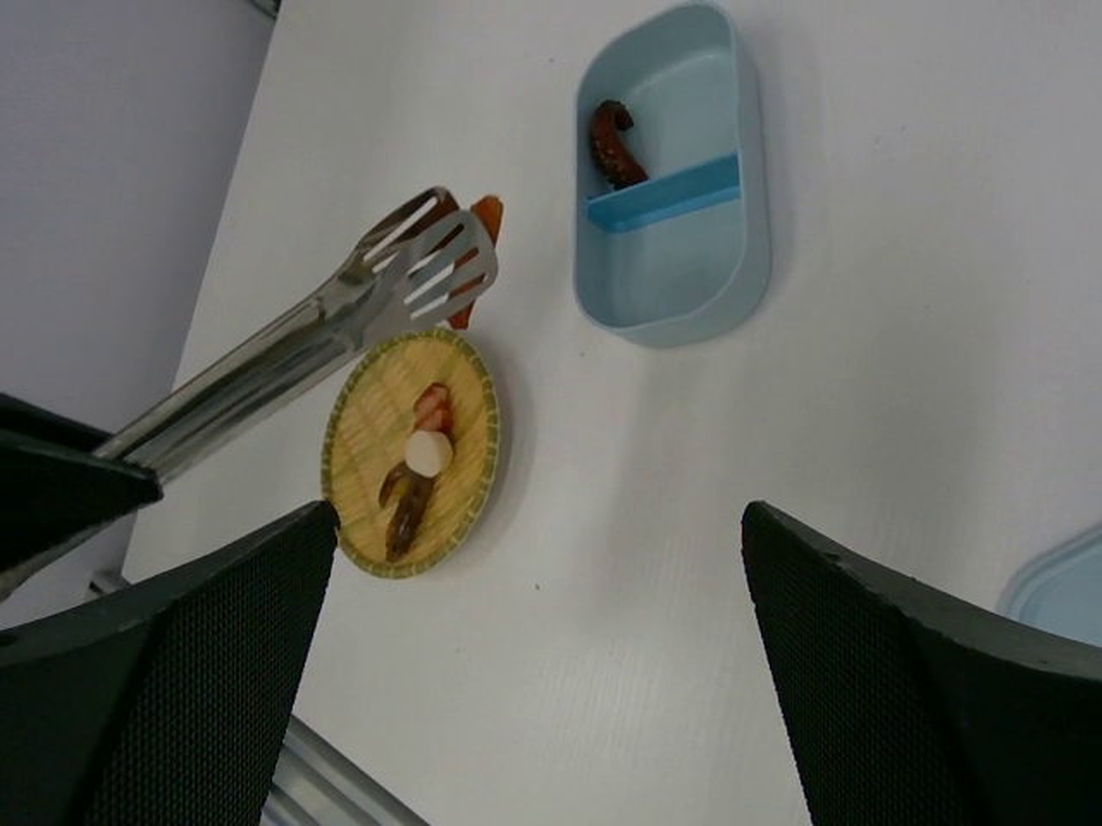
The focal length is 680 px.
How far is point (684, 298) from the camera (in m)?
0.381
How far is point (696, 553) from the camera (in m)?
0.352
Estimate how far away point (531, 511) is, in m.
0.421
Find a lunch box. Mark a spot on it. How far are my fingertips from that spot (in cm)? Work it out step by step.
Where the fingertips would meet: at (533, 510), depth ≈ 14.9 cm
Lunch box: at (681, 258), depth ≈ 38.9 cm
Ahead = object depth - fingertip depth = 38.9 - 14.9 = 24.0 cm
Right of the fingertips ≈ 7.9 cm
Down from the fingertips ≈ -11.2 cm
Distance = √(ahead² + right² + down²) = √(24.0² + 7.9² + (-11.2)²) = 27.6 cm
